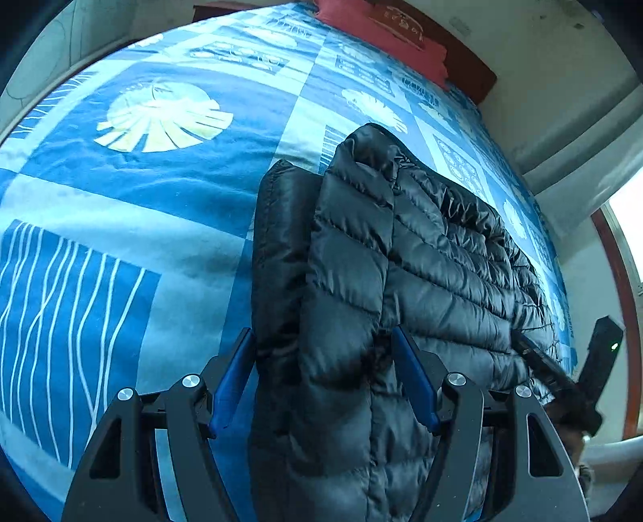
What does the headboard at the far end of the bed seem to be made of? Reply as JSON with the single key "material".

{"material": "wood"}

How much distance separates the camera from the blue patterned cover located at (140, 192)? (Unit: cm) Round it. Don't use digits.

Twelve centimetres

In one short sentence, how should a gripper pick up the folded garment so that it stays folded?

Grip all the folded layers together and lift slowly, keeping it level.

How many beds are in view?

Just one

